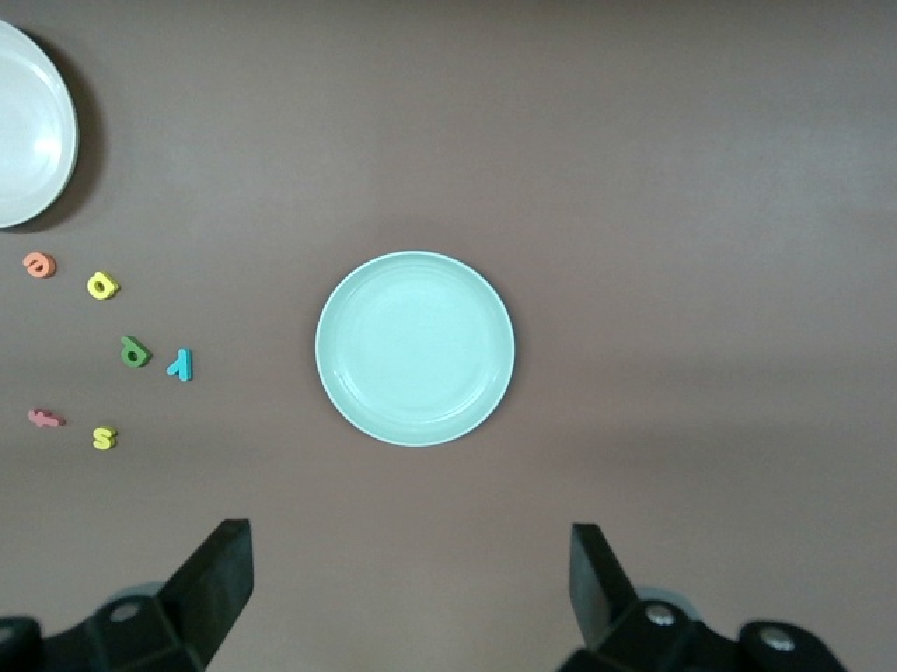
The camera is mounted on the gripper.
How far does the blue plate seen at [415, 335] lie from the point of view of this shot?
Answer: 556 millimetres
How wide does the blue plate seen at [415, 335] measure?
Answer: 196 millimetres
